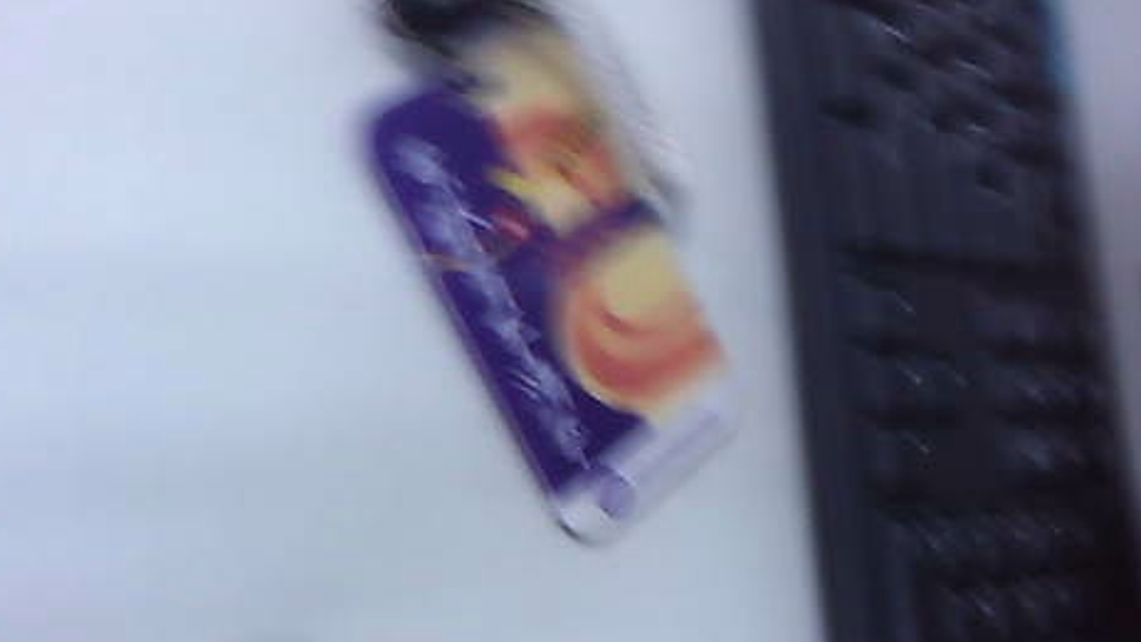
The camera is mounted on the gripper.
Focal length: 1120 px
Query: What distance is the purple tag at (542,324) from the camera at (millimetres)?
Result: The purple tag at (542,324) appears at a camera distance of 264 millimetres.
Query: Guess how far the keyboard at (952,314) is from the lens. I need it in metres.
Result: Relative to the camera, the keyboard at (952,314) sits at a depth of 0.315 metres.
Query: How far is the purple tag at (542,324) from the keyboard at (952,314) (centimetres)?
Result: The Euclidean distance from the purple tag at (542,324) to the keyboard at (952,314) measures 12.7 centimetres.
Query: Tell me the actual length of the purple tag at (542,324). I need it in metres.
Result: At full length, the purple tag at (542,324) measures close to 0.107 metres.
